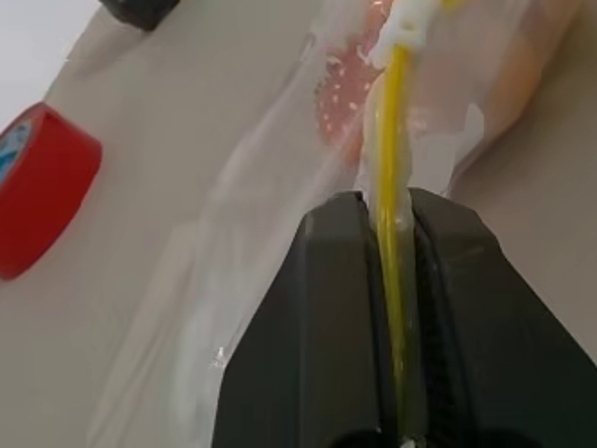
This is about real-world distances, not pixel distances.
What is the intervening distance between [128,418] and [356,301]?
0.214 m

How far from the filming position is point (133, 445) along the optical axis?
0.254 meters

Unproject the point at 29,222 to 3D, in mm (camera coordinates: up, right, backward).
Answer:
(2, -155, -417)

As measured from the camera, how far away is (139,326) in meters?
0.295

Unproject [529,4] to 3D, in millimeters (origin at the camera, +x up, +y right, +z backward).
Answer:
(52, 55, -163)

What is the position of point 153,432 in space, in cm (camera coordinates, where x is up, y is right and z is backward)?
(-7.0, -4.9, -25.0)

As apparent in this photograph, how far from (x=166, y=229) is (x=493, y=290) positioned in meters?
0.268

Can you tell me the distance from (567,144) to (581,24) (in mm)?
43

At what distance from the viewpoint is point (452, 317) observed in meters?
0.070

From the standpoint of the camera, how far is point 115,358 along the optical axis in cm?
29.5

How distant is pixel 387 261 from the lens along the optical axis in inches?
3.26

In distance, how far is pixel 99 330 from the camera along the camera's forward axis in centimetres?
32.0

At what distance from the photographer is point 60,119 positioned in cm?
45.0

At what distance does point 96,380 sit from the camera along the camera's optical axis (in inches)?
11.64

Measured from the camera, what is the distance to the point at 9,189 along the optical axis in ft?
1.344
